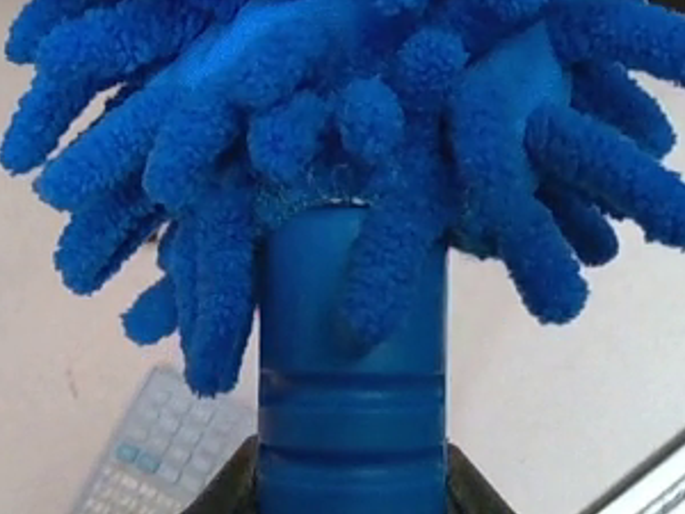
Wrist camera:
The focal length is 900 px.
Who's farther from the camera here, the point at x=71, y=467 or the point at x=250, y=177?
The point at x=71, y=467 is further away.
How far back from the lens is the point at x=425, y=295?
About 4.4 in.
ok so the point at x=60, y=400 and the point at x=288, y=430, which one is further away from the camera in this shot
The point at x=60, y=400 is deeper.
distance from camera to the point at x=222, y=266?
I'd estimate 4.3 in.
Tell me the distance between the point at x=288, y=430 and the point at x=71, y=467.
approx 15.0 in
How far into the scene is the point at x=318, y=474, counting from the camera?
Roughly 4.3 in.
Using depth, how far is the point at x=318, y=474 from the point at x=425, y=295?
Just about 1.0 in.
